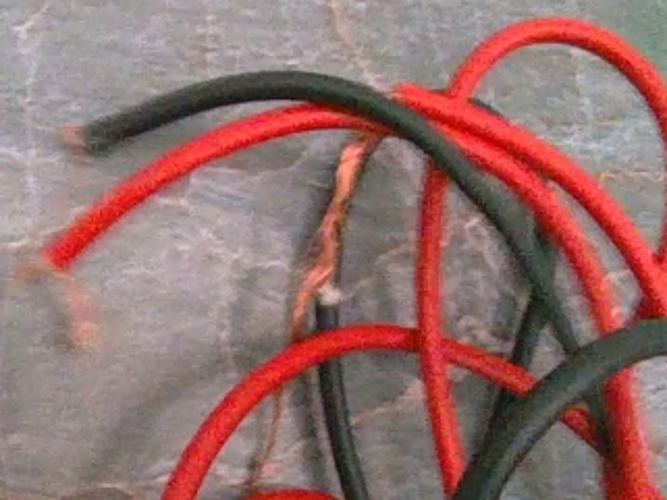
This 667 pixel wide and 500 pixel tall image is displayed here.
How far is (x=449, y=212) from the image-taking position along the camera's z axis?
4.78 inches

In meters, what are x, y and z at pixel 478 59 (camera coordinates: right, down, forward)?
(0.020, -0.027, 0.121)

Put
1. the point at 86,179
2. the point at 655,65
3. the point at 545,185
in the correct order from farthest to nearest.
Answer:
1. the point at 655,65
2. the point at 545,185
3. the point at 86,179

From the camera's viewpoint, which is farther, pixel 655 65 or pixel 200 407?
pixel 655 65

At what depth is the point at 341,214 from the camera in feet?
0.364

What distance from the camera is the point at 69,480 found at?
3.54 inches

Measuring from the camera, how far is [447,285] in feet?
0.392

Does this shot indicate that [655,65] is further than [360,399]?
Yes

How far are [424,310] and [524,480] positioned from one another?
32 millimetres

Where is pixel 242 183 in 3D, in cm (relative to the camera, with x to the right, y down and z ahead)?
(-1.2, -0.8, 10.5)

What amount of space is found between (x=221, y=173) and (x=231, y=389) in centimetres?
2.7

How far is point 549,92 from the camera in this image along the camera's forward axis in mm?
133

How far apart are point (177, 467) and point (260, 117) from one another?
4.3 centimetres

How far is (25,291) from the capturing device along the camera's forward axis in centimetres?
9.0

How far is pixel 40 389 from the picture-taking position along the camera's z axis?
0.090 m

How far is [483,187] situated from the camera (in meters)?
0.105

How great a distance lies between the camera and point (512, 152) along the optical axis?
0.115 m

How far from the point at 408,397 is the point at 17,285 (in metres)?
0.055

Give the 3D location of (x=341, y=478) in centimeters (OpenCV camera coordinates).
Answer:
(0.1, 3.0, 10.5)

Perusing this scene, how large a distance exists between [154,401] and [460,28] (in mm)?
71

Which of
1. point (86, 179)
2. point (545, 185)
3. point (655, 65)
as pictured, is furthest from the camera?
point (655, 65)

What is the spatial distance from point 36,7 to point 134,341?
41mm

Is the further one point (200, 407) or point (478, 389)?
point (478, 389)
